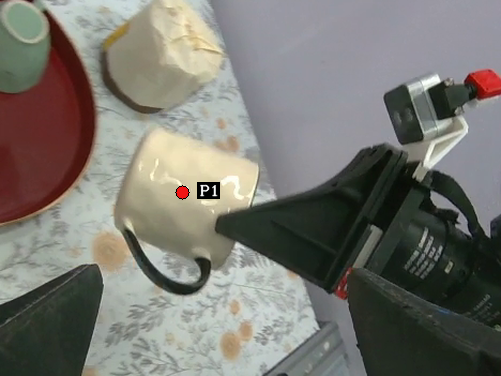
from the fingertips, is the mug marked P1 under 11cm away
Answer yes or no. no
